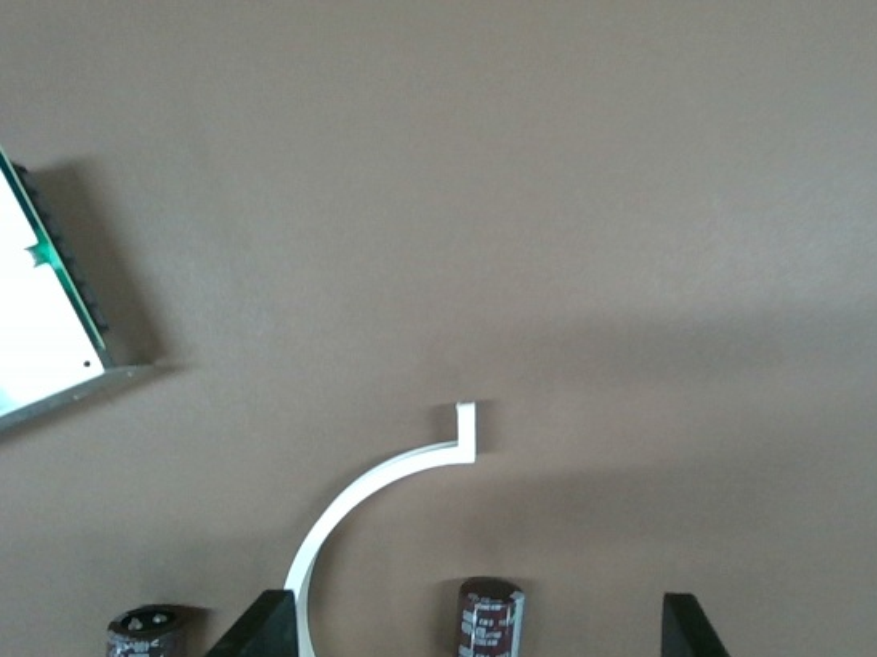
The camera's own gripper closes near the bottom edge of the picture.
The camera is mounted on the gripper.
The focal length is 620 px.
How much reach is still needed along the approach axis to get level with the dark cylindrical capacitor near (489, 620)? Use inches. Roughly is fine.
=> approximately 4 in
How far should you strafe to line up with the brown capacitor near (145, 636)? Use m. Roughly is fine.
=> 0.15 m to the left
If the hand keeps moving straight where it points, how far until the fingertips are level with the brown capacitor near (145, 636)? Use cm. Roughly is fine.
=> approximately 9 cm
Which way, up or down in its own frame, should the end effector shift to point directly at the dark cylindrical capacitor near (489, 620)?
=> down
